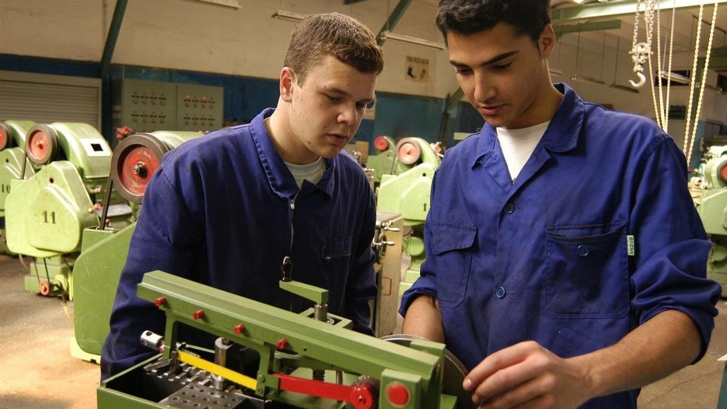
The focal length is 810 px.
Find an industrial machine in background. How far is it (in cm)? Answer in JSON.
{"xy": [114, 240], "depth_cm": 302.3}
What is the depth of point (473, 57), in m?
1.59
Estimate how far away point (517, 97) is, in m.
1.61
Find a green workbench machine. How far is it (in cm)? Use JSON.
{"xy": [277, 359], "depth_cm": 141.5}
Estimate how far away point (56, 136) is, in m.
4.19
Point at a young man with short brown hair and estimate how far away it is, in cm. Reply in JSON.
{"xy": [266, 196], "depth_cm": 182.3}
